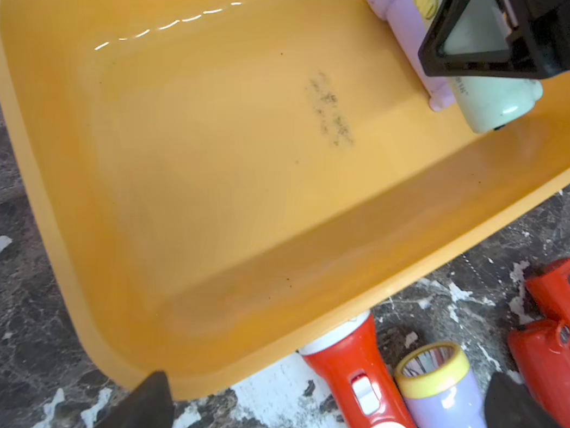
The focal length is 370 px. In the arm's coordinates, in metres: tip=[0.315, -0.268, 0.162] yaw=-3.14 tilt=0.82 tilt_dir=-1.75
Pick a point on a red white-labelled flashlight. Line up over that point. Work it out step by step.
Red white-labelled flashlight: at (344, 357)
Going straight down, the gripper lands at: (297, 357)
Offset right in the picture: about 0.028 m
Offset up in the picture: about -0.003 m
Picture right, in the arm's axes = (cos(yaw), sin(yaw)) = (cos(-3.14), sin(-3.14)) = (-1.000, -0.002)
Picture up, in the arm's axes = (-sin(yaw), cos(yaw)) = (0.002, -1.000)
Move = offset right * picture right + offset up * picture up = 0.028 * (-1.000, -0.002) + (-0.003) * (0.002, -1.000) = (-0.028, 0.003) m
Target = tip + move = (0.315, -0.268) + (-0.028, 0.003) = (0.287, -0.265) m
Length of the move = sqrt((-0.028)^2 + 0.003^2) = 0.028 m
Lined up already (within 0.02 m)? 0.028 >= 0.02, so no
